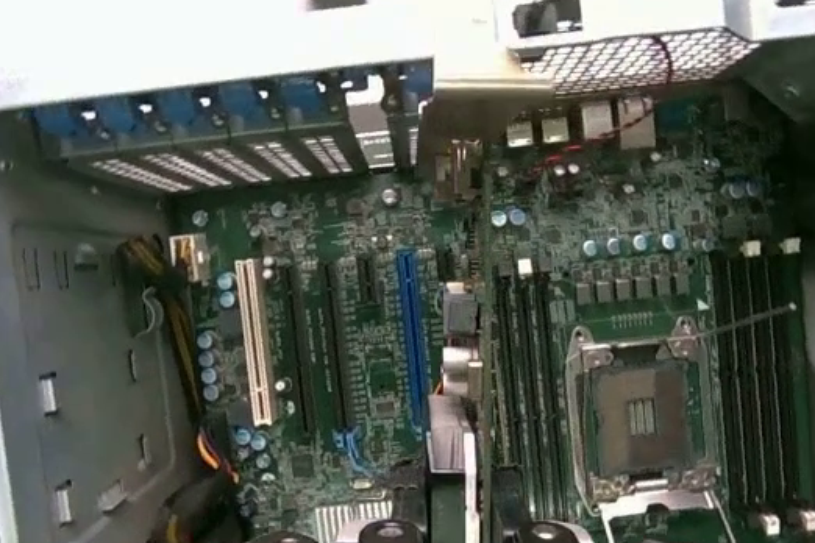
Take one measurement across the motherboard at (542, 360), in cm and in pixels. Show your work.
Physical span ≈ 31.7 cm
Edge pixels: (203, 393), (803, 336)
Apparent span = √((803 − 203)² + (393 − 336)²) = 603 px
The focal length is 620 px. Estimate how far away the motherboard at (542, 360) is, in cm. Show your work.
Distance = focal length × physical span ÷ apparent span = 620 × 31.7 ÷ 603 = 32.6 cm
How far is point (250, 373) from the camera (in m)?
0.310
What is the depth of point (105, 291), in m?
0.253
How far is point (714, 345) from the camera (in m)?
0.324
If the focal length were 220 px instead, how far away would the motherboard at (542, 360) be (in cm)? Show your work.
Distance = focal length × physical span ÷ apparent span = 220 × 31.7 ÷ 603 = 11.6 cm
